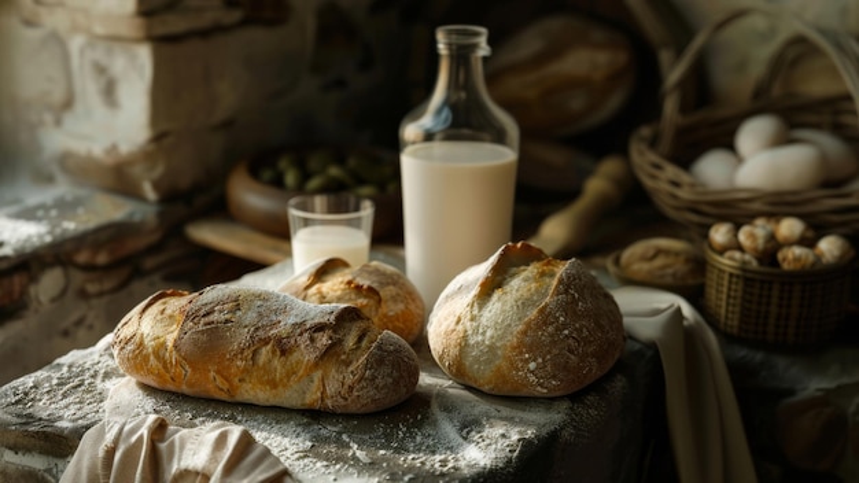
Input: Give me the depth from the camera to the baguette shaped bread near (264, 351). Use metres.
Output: 1.17 m
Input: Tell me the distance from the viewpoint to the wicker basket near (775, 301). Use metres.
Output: 1.39 m
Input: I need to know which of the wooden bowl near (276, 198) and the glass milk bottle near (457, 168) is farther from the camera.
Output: the wooden bowl
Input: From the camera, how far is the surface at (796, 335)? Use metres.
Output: 1.41 m
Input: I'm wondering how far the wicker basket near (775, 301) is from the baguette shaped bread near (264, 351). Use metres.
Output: 0.49 m
